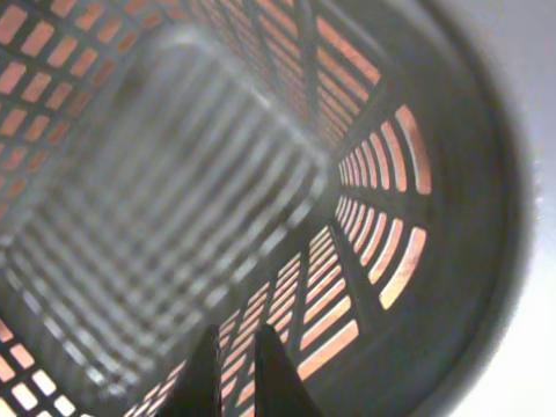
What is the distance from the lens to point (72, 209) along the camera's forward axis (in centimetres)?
36.6

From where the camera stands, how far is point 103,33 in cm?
30.4

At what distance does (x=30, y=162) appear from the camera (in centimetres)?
34.6

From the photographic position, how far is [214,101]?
13.18 inches

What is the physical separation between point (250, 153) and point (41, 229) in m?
0.238

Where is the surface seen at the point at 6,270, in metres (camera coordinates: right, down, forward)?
(-0.296, 0.068, 0.382)

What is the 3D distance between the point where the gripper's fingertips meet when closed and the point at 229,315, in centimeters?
26.3

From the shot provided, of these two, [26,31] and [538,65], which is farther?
[26,31]

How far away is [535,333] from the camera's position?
0.068m

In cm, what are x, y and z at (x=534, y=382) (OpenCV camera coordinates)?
(4.4, 3.0, 6.9)

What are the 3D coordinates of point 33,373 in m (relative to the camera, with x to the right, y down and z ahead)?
(-0.246, 0.166, 0.355)

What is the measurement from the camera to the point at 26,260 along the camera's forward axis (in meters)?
0.378

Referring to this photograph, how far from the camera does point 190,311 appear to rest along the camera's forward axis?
35.5 centimetres

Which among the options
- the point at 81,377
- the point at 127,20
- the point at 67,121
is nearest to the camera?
the point at 127,20

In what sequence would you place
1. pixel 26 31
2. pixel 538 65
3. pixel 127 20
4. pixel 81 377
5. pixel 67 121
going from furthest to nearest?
pixel 81 377 → pixel 67 121 → pixel 127 20 → pixel 26 31 → pixel 538 65

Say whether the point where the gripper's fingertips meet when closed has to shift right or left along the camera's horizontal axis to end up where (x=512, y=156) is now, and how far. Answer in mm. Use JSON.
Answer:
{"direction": "right", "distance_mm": 50}

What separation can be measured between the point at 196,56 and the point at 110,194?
0.511 ft

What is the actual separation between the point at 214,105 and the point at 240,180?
2.79 inches

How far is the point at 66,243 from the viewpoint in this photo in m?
0.370

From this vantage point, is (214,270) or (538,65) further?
(214,270)

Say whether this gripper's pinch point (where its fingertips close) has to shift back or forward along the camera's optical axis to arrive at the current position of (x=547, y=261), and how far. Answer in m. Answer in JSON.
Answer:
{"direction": "back", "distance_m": 0.027}

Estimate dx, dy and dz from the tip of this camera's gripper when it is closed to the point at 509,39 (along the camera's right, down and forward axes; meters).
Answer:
(0.047, -0.063, -0.029)

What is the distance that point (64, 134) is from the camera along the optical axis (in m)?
0.352

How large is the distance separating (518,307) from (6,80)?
1.111 feet

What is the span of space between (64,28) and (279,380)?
316 millimetres

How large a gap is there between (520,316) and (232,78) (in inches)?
12.02

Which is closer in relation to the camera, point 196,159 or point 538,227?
point 538,227
